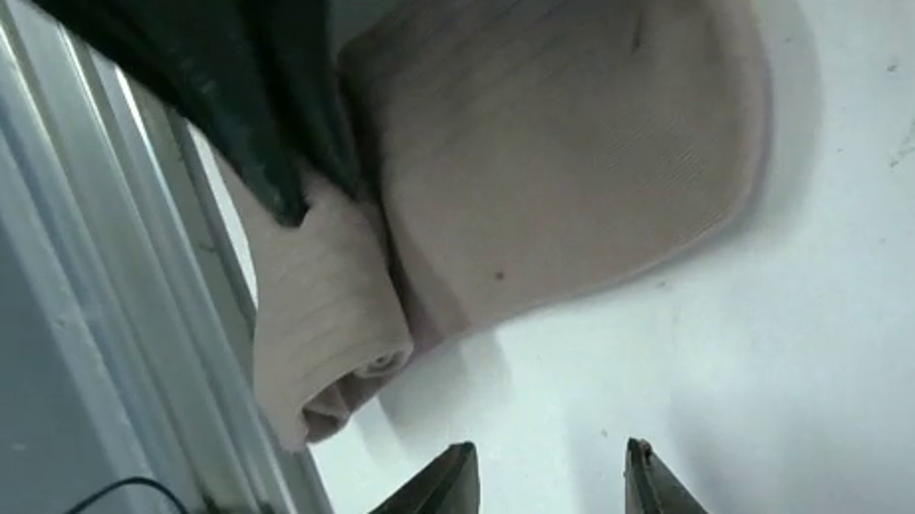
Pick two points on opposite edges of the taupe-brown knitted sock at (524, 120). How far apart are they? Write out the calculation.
Real span ≈ 13.1 cm
Edges: (255, 261), (747, 4)
Span in the image = √((747 − 255)² + (261 − 4)²) = 555 px
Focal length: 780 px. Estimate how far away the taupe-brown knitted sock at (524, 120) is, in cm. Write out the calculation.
Distance = focal length × real span ÷ span in the image = 780 × 13.1 ÷ 555 = 18.4 cm
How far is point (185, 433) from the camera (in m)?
0.29
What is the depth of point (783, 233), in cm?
17.4
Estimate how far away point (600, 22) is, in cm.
16.4
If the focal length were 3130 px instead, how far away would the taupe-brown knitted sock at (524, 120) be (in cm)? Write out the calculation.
Distance = focal length × real span ÷ span in the image = 3130 × 13.1 ÷ 555 = 73.9 cm
